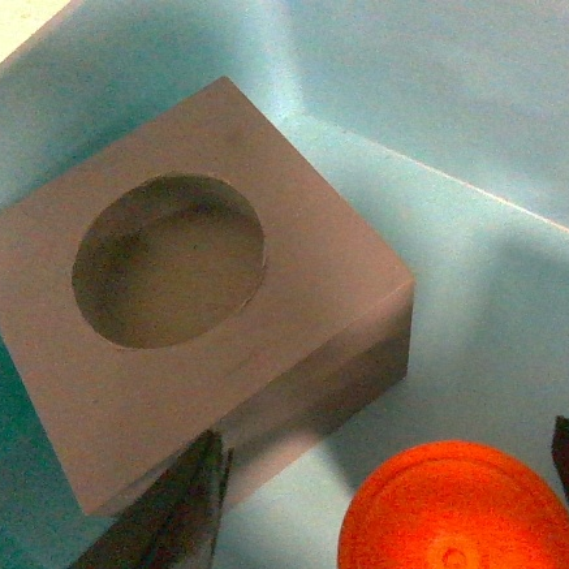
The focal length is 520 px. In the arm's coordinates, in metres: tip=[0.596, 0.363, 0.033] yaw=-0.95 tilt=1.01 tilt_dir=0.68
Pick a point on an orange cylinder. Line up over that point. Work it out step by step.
Orange cylinder: at (457, 534)
Going straight down, the gripper lands at: (364, 446)
Error right in the image: about 0.015 m
Error up in the image: about -0.018 m
Image right, in the arm's axes = (cos(yaw), sin(yaw)) = (cos(-0.95), sin(-0.95)) = (0.582, -0.813)
Image up, in the arm's axes = (-sin(yaw), cos(yaw)) = (0.813, 0.582)
Move = error right * image right + error up * image up = 0.015 * (0.582, -0.813) + (-0.018) * (0.813, 0.582) = (-0.006, -0.023) m
Target = tip + move = (0.596, 0.363) + (-0.006, -0.023) = (0.590, 0.340) m
Length of the move = sqrt((-0.006)^2 + (-0.023)^2) = 0.024 m
Lined up already (within 0.02 m)? 0.024 >= 0.02, so no
